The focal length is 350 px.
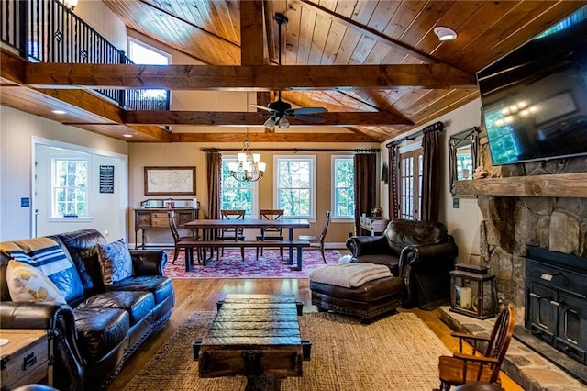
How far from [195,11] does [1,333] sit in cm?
477

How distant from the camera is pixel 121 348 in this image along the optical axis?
2.63m

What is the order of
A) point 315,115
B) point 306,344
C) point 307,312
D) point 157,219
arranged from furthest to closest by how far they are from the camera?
point 157,219, point 315,115, point 307,312, point 306,344

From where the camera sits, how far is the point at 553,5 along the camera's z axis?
7.96 ft

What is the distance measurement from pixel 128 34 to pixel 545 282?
861cm

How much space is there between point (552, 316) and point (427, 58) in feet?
8.57

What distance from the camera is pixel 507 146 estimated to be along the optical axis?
3078mm

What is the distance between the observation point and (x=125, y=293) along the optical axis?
3131 mm

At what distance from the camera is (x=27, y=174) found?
4867 millimetres

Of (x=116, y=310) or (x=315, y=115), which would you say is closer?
(x=116, y=310)

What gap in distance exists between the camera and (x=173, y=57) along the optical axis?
26.6 ft

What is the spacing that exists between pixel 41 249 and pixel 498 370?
10.9 feet

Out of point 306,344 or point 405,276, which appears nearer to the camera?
point 306,344

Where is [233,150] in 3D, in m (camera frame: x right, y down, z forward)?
(-1.41, -1.07, 8.33)

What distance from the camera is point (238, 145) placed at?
328 inches

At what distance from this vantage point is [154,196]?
8.29 metres

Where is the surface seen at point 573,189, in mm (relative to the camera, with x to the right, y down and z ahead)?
(1732, -37, 2193)

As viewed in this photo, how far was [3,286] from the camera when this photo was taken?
7.59ft

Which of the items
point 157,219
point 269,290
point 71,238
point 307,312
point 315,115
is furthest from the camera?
point 157,219

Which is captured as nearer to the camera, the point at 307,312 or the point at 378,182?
the point at 307,312

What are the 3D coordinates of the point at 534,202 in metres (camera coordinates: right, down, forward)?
(2.12, 0.06, 3.12)

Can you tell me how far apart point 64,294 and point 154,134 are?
4.99 m

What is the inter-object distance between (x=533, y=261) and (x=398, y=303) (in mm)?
1452
